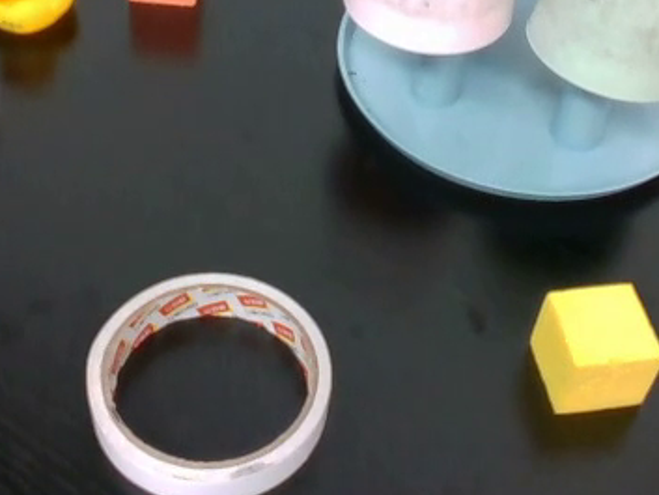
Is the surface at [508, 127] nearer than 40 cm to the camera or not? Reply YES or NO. NO.
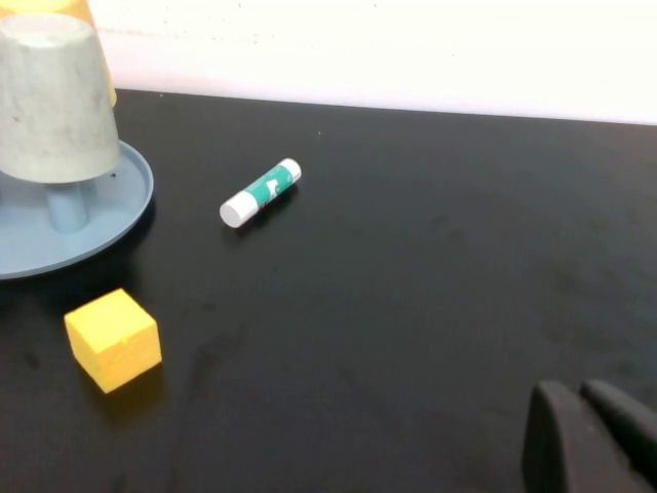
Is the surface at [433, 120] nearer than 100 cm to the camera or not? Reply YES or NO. YES.
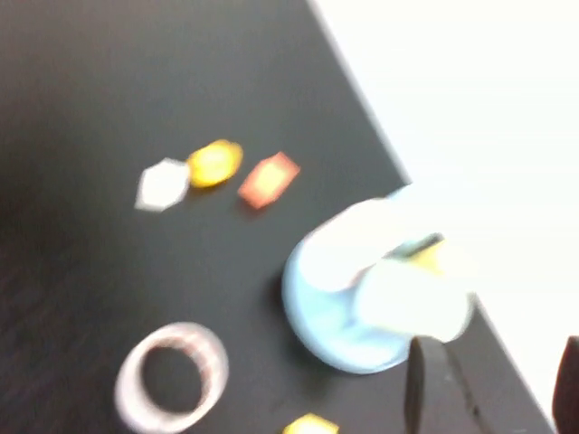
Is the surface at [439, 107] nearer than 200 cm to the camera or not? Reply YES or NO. YES.
